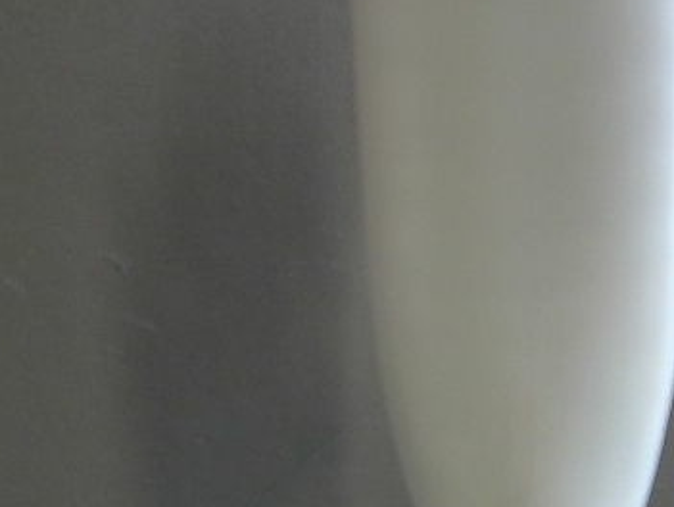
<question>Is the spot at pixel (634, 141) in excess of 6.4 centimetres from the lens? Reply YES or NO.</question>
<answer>YES</answer>
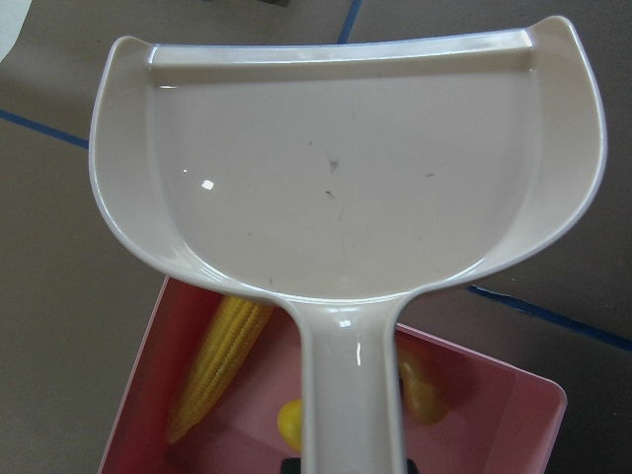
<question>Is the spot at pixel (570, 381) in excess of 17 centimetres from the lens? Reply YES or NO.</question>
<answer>YES</answer>
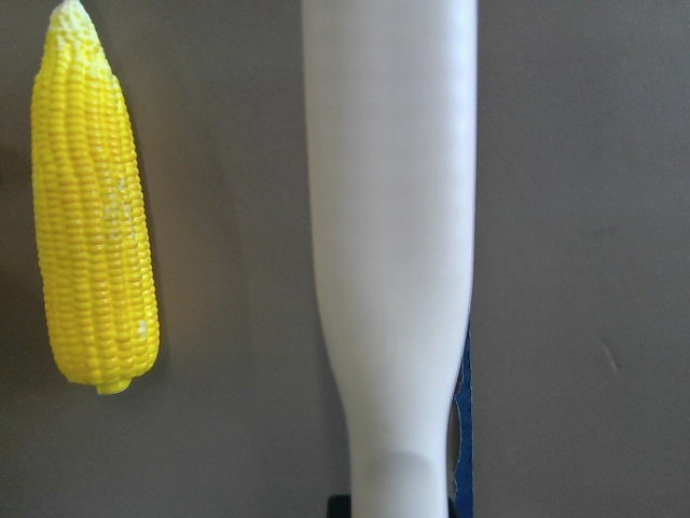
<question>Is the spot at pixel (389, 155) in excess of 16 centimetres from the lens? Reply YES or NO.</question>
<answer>NO</answer>
